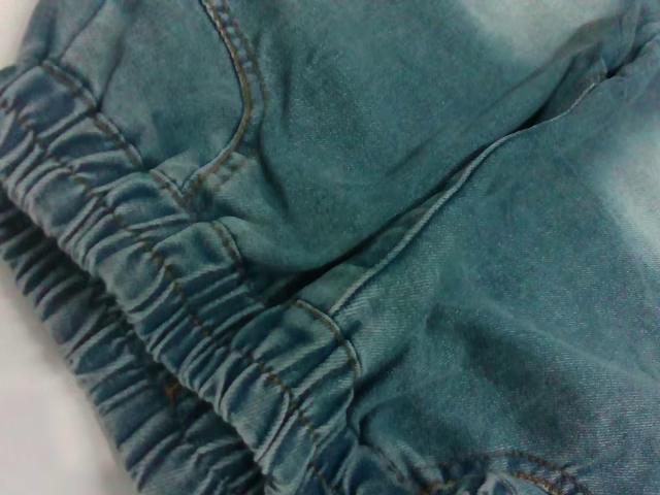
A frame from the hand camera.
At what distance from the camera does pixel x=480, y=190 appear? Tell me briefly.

The range from the camera to pixel x=480, y=190 is 26.8 centimeters.

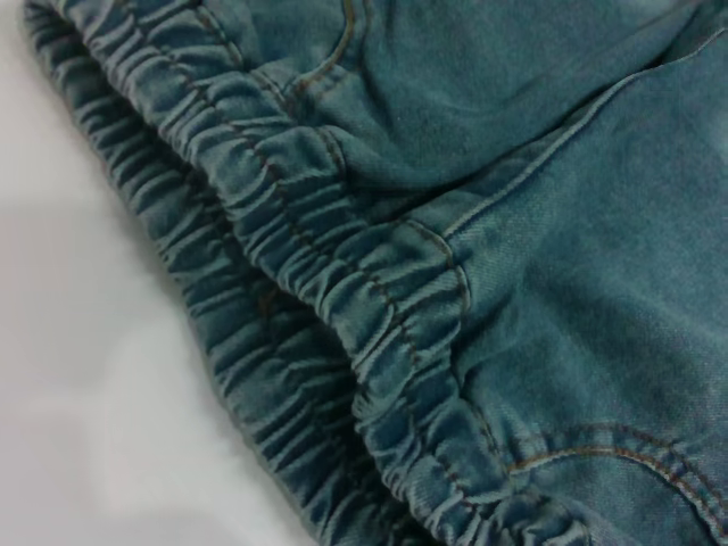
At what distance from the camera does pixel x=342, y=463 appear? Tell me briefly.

The range from the camera to pixel x=342, y=463 is 19.4 centimeters.

